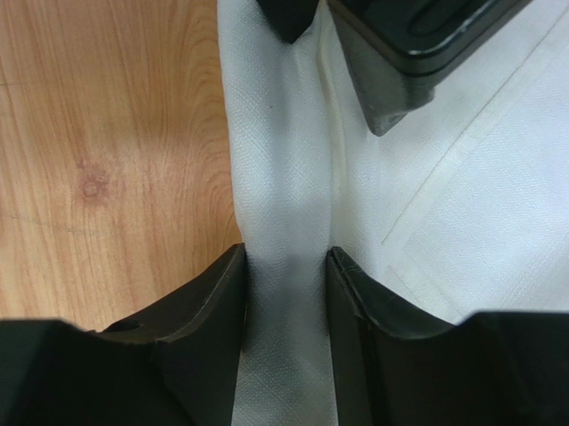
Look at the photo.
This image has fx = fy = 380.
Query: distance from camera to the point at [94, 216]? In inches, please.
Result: about 5.6in
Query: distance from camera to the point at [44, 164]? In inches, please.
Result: about 5.4in
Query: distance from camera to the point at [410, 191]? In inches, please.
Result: about 6.5in
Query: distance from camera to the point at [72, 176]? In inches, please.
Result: about 5.5in
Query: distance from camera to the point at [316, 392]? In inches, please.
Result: about 6.1in
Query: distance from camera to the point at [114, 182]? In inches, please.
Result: about 5.7in
